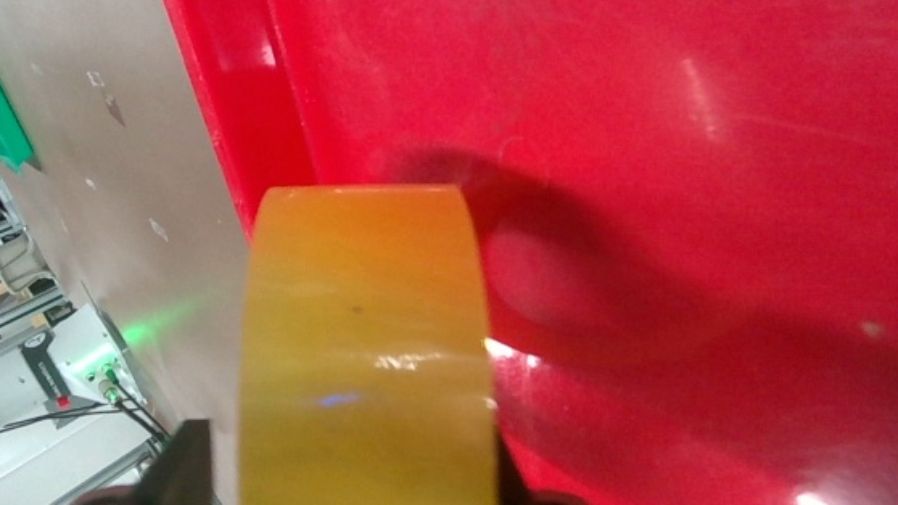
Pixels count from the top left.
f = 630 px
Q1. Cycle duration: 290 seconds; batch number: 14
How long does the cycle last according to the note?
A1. The cycle lasts 290 seconds.

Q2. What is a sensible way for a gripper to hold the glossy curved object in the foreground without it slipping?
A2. Grip both sides firmly but gently

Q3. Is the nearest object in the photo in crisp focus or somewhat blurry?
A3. Somewhat blurry

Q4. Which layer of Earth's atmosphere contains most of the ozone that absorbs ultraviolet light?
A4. Most of the ozone is in the stratosphere.

Q5. The red tray located at (673, 76) sideways from the fingers: how far?
A5. 3 inches to the right.

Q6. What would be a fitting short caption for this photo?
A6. Yellow-orange curved object held against a red surface

